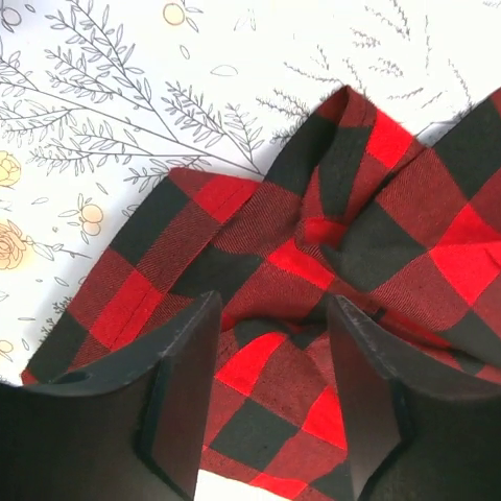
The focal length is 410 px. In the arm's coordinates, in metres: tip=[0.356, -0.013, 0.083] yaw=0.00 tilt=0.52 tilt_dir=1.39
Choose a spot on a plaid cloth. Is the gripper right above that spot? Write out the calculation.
Plaid cloth: pixel (474, 242)
Where the gripper would land: (263, 254)
Gap right in the image ≈ 0.096 m
Gap up in the image ≈ 0.008 m
Image right, in the arm's axes = (cos(yaw), sin(yaw)) = (cos(0.00), sin(0.00)) = (1.000, 0.000)
Image up, in the arm's axes = (-sin(yaw), cos(yaw)) = (0.000, 1.000)
Move = gap right × image right + gap up × image up = 0.096 × (1.000, 0.000) + 0.008 × (0.000, 1.000) = (0.096, 0.008) m
New position = tip + move = (0.356, -0.013) + (0.096, 0.008) = (0.452, -0.005) m
Distance to move = √(0.096² + 0.008²) = 0.096 m
Lined up (within 0.02 m)? 0.096 ≥ 0.02, so no
